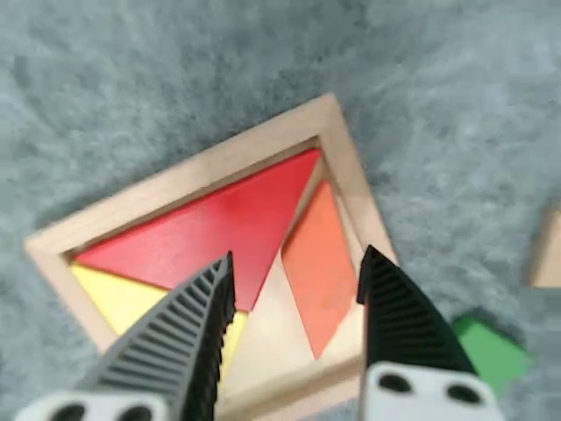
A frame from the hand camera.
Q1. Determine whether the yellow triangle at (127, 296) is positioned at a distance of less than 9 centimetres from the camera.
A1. no

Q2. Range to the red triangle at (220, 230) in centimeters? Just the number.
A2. 14.3

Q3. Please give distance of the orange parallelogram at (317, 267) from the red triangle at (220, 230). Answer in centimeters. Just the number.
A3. 4.0

